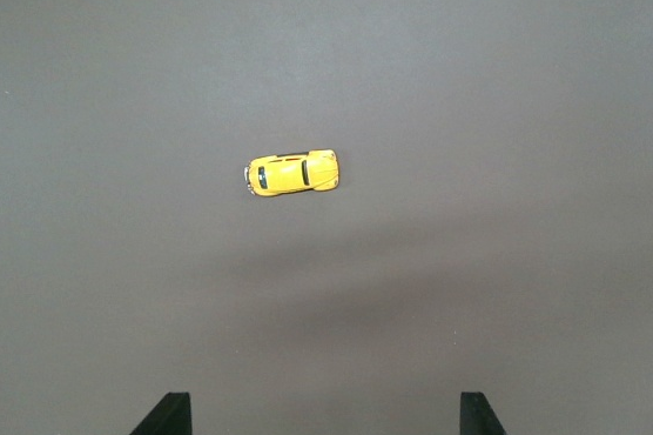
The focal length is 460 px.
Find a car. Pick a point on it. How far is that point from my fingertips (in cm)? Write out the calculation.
Where the fingertips would meet: pixel (327, 399), depth ≈ 16.4 cm
Car: pixel (293, 173), depth ≈ 52.9 cm
Forward = object depth - fingertip depth = 52.9 - 16.4 = 36.5 cm
Right of the fingertips ≈ -6.3 cm
Down from the fingertips ≈ -12.5 cm
Total distance = sqrt(forward^2 + right^2 + down^2) = sqrt(36.5^2 + (-6.3)^2 + (-12.5)^2) = 39.1 cm
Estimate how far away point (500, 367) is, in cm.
62.2
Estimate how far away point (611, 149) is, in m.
0.566
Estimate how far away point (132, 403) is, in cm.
60.9
